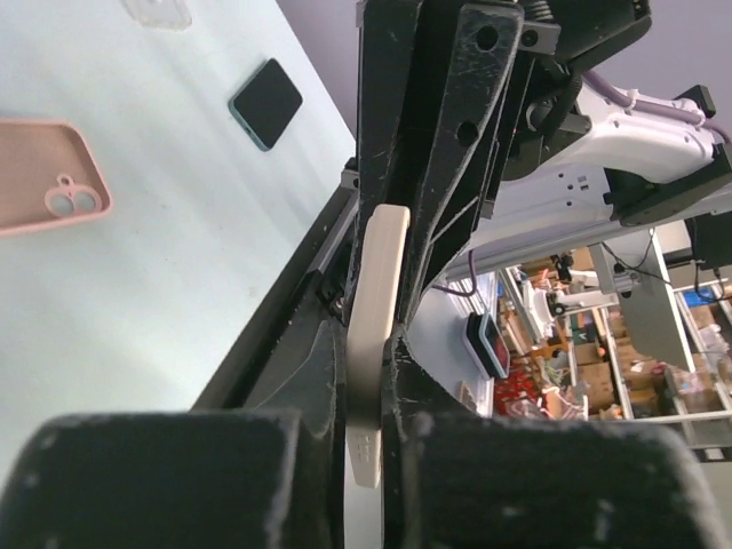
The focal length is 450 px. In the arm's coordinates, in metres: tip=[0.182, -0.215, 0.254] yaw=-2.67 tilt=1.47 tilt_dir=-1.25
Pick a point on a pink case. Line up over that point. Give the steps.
Pink case: pixel (52, 183)
Spot straight below the gripper: (27, 420)
Error right in the picture ≈ -0.039 m, ignoring height (the point only appears right of the landing spot because of the viewpoint)
Error up in the picture ≈ 0.158 m
Picture right, in the arm's axes = (cos(yaw), sin(yaw)) = (cos(-2.67), sin(-2.67)) = (-0.891, -0.454)
Picture up, in the arm's axes = (-sin(yaw), cos(yaw)) = (0.454, -0.891)
Move = error right × picture right + error up × picture up = -0.039 × (-0.891, -0.454) + 0.158 × (0.454, -0.891) = (0.106, -0.123) m
Goal = tip + move = (0.182, -0.215) + (0.106, -0.123) = (0.288, -0.338) m
Length of the move = √(0.106² + (-0.123)²) = 0.162 m
Lined up already (within 0.02 m)? 0.162 ≥ 0.02, so no
